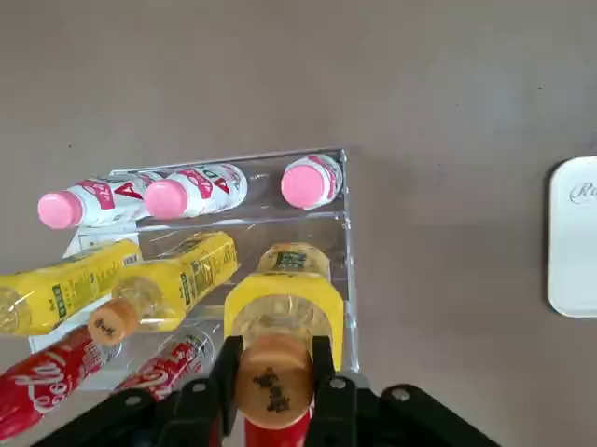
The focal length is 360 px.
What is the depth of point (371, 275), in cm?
54.3
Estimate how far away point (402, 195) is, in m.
0.52
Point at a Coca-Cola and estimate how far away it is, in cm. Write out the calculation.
Position in the image: (35, 386)
Endpoints: (31, 356), (64, 398)
Size in pixels = √((64 − 31)² + (398 − 356)²) = 53 px
Physical size ≈ 4.3 cm
Depth = focal length × physical size ÷ size in pixels = 360 × 4.3 ÷ 53 = 29.2 cm
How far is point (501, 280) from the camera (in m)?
0.52
